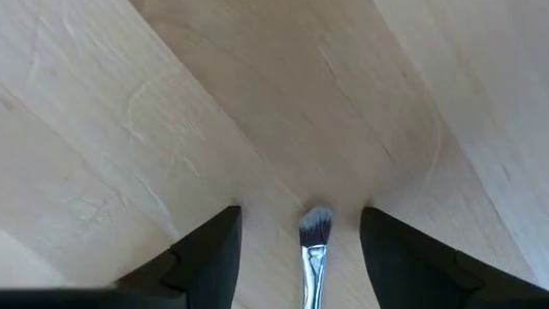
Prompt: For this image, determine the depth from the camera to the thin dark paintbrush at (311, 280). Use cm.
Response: approx. 11.7 cm

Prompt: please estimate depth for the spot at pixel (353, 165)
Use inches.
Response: approx. 3.9 in

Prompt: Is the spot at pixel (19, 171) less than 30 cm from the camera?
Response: yes

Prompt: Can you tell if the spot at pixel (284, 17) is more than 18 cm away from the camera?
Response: no

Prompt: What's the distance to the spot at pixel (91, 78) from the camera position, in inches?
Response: approx. 3.6 in

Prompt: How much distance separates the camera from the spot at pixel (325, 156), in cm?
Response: approx. 9.8 cm

